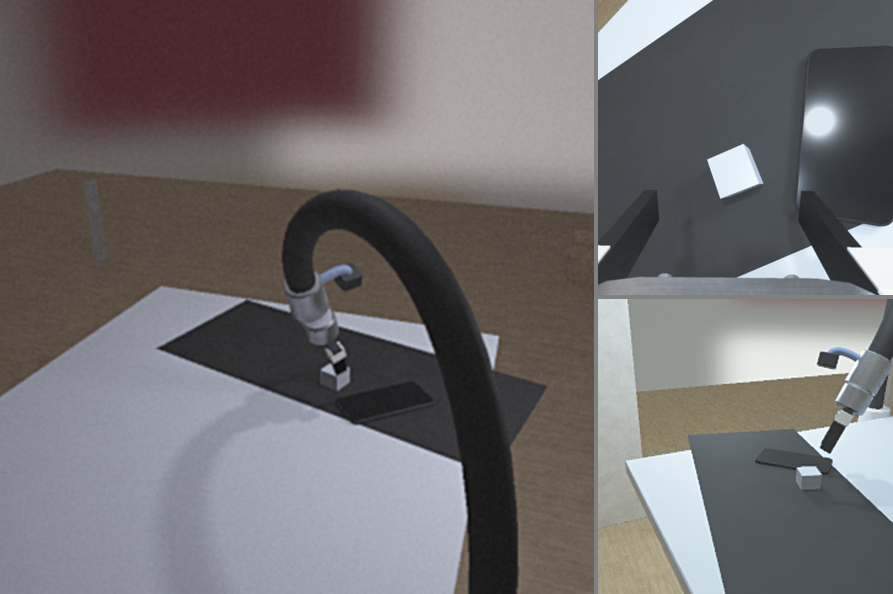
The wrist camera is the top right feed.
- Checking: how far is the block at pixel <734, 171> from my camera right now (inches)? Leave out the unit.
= 7.3
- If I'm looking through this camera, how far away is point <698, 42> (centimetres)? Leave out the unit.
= 25.0
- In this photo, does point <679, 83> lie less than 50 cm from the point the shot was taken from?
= yep
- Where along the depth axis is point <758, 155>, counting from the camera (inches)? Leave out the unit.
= 8.4
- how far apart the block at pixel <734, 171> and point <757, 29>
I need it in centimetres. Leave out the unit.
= 16.0
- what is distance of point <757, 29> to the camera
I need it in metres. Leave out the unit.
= 0.236
